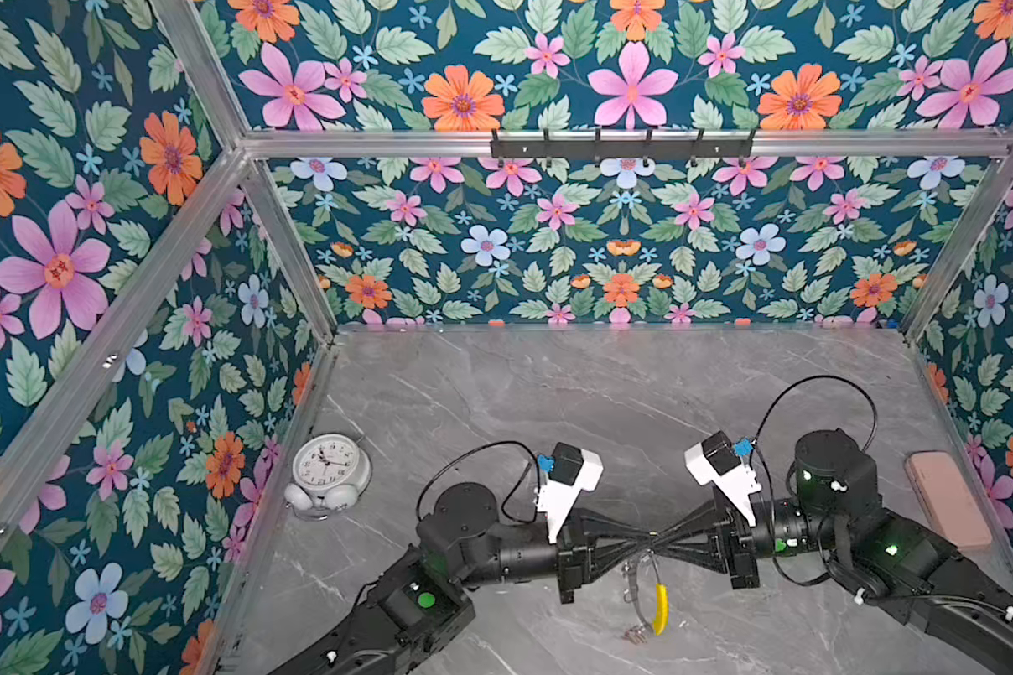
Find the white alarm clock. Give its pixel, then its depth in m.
(329, 470), 0.977 m
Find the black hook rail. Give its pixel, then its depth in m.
(709, 147), 0.937 m
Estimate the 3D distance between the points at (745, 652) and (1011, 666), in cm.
40.8
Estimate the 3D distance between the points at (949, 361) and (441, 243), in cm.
97.5
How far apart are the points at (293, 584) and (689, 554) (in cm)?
62.3
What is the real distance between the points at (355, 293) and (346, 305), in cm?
4.4
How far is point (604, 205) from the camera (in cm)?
105.7
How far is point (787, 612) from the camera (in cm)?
88.1
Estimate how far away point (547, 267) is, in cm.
116.2
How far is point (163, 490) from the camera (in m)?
0.829
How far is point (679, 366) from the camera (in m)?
1.179
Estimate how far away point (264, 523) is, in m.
1.017
